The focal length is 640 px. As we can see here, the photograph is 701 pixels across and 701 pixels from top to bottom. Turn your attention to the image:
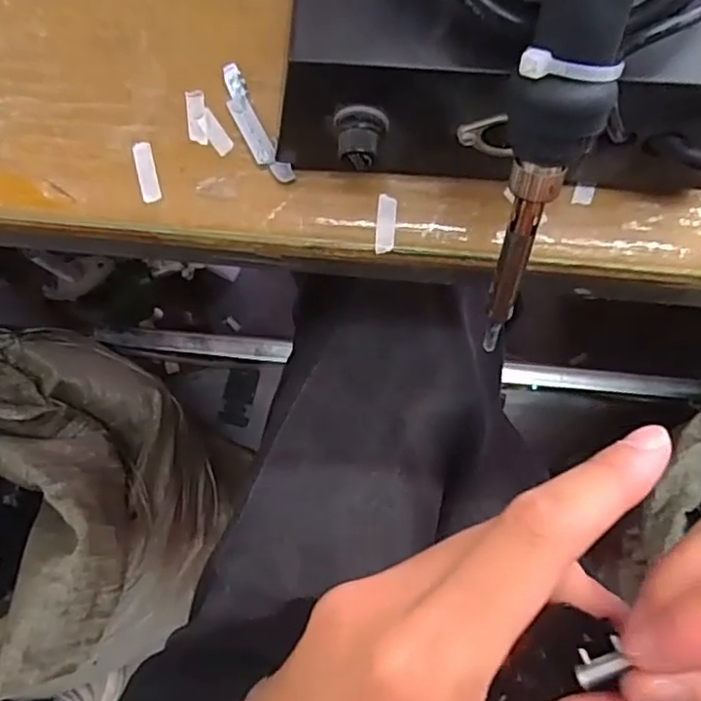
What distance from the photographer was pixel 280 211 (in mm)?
212

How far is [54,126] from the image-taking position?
215mm

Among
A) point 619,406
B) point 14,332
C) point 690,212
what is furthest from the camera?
point 619,406

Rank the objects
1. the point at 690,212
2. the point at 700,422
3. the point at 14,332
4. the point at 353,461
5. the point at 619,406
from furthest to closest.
the point at 619,406
the point at 14,332
the point at 700,422
the point at 353,461
the point at 690,212

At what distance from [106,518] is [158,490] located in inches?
3.83

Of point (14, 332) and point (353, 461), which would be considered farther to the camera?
point (14, 332)

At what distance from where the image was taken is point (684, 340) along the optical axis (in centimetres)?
87.0

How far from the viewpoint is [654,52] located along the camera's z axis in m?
0.159

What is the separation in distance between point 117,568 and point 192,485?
0.531ft

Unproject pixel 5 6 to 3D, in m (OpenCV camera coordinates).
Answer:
(-0.120, -0.119, 0.221)

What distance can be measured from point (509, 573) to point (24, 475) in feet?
1.987

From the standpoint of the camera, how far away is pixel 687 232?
0.205 metres

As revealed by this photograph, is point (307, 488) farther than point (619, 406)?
No

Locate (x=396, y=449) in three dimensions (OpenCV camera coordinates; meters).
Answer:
(0.029, 0.061, 0.397)

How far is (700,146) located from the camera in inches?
6.80

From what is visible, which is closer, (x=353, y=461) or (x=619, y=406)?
(x=353, y=461)

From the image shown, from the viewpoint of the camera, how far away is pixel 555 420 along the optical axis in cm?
97.9

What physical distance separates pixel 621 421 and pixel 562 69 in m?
0.891

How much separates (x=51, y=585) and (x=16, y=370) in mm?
232

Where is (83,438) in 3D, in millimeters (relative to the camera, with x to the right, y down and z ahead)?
(-274, 90, 654)

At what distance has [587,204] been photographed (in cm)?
20.7

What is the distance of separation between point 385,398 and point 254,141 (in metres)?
0.223

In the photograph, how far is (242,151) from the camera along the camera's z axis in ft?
0.702
